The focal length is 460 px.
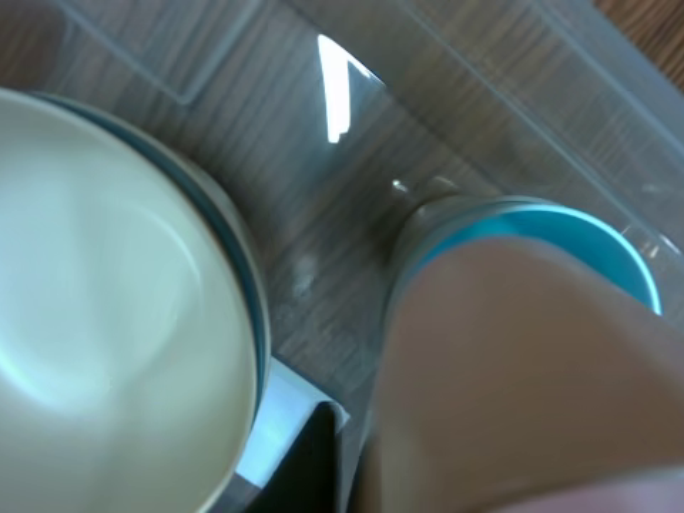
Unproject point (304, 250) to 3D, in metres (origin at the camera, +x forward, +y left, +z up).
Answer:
(0.237, 0.019, 0.003)

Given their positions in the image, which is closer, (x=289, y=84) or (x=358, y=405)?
(x=289, y=84)

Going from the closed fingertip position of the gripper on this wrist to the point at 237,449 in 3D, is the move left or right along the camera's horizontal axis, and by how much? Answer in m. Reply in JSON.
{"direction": "left", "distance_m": 0.038}

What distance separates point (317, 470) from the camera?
2.60 inches

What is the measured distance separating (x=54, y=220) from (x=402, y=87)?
164 mm

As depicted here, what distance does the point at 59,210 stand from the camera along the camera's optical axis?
198 mm

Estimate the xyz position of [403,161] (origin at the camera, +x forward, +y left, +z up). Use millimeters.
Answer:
(224, -30, 46)

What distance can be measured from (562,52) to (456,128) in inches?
2.31

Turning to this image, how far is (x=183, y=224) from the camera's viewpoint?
0.198 meters

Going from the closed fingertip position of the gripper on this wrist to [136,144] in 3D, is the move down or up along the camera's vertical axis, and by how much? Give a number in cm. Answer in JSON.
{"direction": "up", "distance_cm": 6.8}

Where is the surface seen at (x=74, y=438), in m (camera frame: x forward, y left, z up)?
(0.209, 0.119, -0.081)

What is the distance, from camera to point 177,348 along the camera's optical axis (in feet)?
0.712

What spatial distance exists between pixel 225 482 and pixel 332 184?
0.137m

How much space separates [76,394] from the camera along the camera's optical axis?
0.220m

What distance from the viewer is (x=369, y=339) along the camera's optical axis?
0.808 feet

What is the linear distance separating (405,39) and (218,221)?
0.128 m

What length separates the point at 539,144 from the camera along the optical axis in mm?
219

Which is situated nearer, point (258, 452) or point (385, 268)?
point (385, 268)

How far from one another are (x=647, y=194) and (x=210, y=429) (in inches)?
8.99

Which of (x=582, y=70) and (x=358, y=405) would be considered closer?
(x=582, y=70)

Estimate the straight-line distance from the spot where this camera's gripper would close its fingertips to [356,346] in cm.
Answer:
15.3

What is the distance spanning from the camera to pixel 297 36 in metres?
0.213

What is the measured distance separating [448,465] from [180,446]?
15.7 cm

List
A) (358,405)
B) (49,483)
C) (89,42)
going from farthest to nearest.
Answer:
1. (358,405)
2. (89,42)
3. (49,483)

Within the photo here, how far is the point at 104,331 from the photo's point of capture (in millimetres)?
217

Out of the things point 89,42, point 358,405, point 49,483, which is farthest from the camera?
point 358,405

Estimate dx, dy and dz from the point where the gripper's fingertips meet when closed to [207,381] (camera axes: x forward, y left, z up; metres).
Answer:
(0.109, 0.061, -0.020)
